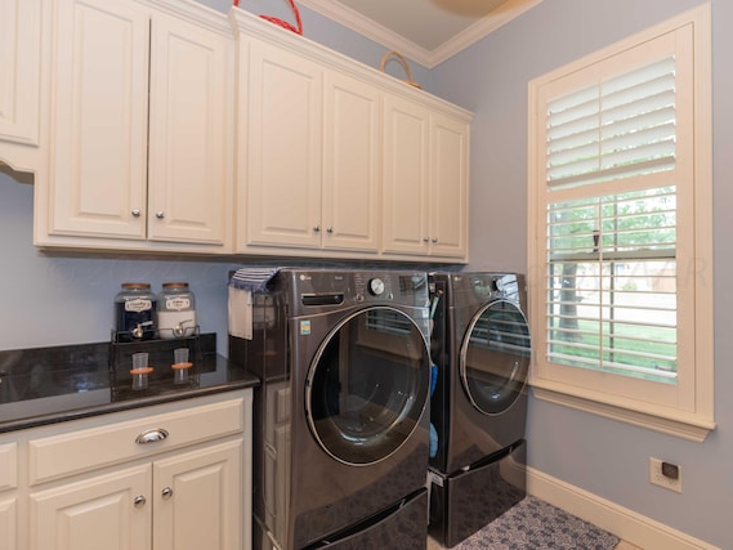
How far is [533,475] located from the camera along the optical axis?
2058 mm

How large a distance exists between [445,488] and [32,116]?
2.13m

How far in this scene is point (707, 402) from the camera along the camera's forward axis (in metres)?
1.48

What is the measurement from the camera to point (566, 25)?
197cm

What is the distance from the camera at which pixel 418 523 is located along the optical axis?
1.60 m

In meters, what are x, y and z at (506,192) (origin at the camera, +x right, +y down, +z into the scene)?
(0.85, -0.50, 2.23)

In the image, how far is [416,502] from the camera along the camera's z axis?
1600 mm

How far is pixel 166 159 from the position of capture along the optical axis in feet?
4.86

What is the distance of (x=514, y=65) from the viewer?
221 cm

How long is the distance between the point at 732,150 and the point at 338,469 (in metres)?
1.95

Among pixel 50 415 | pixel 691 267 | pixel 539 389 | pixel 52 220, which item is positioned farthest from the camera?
pixel 539 389

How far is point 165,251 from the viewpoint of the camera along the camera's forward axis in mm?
1532

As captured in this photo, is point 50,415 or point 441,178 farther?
point 441,178

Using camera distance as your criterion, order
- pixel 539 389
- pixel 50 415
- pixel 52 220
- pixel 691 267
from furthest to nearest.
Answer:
pixel 539 389
pixel 691 267
pixel 52 220
pixel 50 415

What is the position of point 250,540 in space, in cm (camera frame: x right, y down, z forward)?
(-46, 105, 149)

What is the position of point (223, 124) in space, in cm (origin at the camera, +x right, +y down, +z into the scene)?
(-61, -64, 161)

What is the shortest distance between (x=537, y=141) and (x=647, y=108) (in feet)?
1.68

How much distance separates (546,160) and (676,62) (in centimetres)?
63

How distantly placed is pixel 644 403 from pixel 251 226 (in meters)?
1.91

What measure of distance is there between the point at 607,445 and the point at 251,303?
1.81 meters

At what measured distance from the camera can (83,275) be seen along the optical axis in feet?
5.39

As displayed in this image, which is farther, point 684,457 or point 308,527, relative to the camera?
point 684,457
